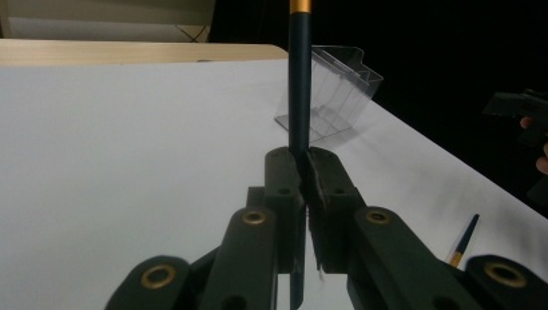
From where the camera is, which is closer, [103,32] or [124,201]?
[124,201]

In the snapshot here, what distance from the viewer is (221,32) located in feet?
4.482

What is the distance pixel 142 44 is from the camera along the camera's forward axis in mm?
448

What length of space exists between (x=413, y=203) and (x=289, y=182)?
0.319 m

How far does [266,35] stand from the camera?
1.381 meters

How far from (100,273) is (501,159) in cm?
89.0

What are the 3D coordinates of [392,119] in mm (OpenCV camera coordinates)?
(213, -64, 523)

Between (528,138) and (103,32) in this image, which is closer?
(528,138)

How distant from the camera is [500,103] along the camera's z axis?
0.307m

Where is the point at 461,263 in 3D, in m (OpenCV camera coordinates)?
(0.190, 0.110, 0.293)

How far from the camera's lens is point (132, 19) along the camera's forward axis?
1.439 meters

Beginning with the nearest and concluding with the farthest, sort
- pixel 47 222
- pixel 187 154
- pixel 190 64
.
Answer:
1. pixel 47 222
2. pixel 187 154
3. pixel 190 64

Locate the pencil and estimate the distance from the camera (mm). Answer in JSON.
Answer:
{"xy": [298, 79], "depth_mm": 90}

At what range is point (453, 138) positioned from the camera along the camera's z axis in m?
0.817

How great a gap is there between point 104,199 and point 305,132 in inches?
7.12

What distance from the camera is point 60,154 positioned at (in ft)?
0.735

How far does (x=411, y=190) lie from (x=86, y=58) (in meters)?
0.444

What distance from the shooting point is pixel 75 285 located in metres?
0.163
